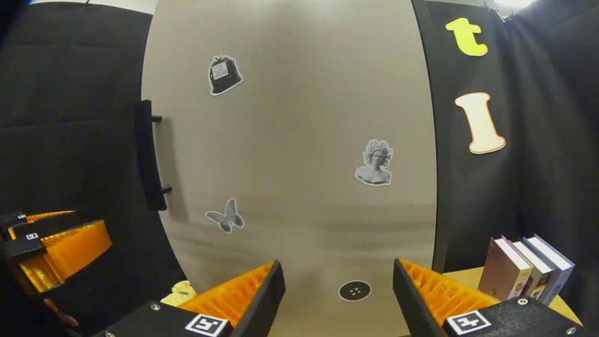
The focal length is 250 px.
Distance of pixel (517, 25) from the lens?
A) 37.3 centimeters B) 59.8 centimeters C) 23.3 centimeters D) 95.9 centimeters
B
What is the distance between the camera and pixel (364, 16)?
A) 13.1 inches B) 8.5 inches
B
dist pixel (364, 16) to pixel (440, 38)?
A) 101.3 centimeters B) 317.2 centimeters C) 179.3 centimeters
A
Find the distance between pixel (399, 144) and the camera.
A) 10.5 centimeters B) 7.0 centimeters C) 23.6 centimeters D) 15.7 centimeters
C
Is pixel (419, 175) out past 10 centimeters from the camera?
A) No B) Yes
B
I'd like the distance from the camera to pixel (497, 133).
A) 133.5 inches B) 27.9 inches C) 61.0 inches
B
